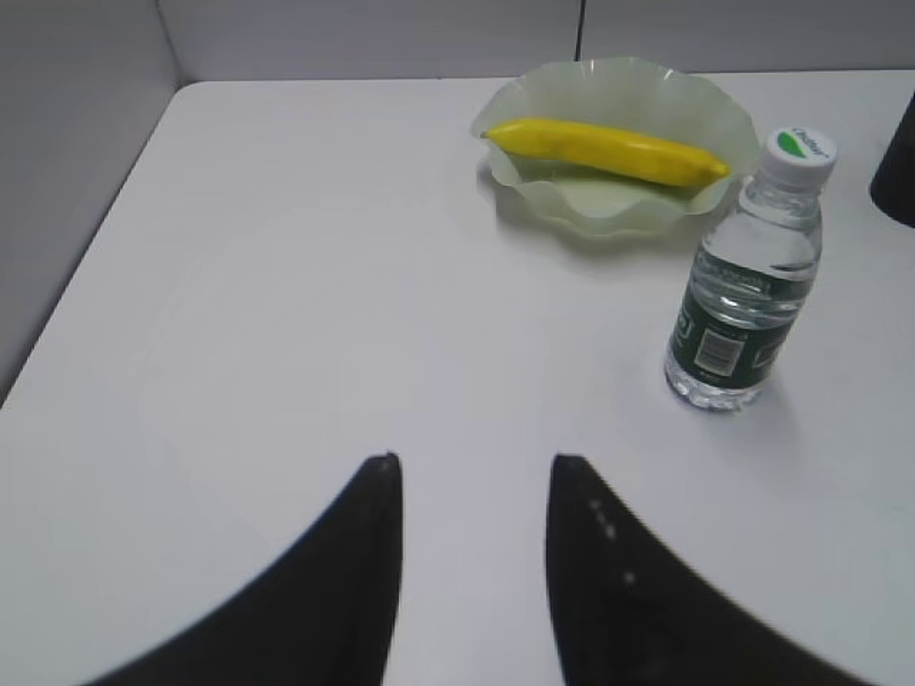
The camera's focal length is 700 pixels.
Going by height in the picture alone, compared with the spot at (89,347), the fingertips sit lower.
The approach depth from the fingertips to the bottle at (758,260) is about 0.234 metres.
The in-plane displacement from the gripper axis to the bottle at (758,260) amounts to 0.142 metres to the right and 0.022 metres down.
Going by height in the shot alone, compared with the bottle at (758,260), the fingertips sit lower.
